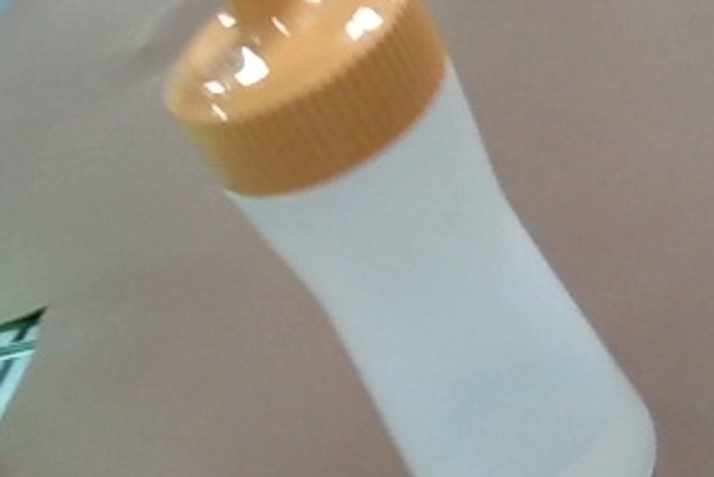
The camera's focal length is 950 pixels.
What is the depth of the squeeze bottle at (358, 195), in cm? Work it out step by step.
Actual span ≈ 4.8 cm
Edge pixels: (275, 249), (474, 120)
Span in pixels = √((474 − 275)² + (249 − 120)²) = 237 px
Distance = focal length × actual span ÷ span in pixels = 950 × 4.8 ÷ 237 = 19.2 cm
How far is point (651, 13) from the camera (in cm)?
43.7
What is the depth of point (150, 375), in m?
0.394
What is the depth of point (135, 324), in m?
0.424
